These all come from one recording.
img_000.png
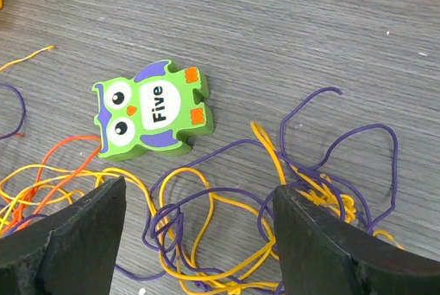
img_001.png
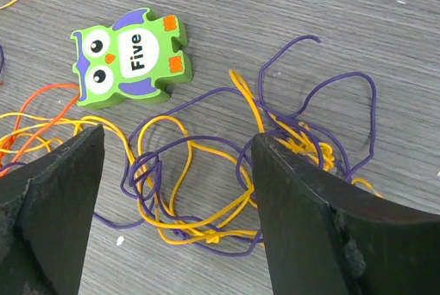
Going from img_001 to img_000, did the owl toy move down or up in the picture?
down
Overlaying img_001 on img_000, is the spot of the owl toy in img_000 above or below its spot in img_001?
below
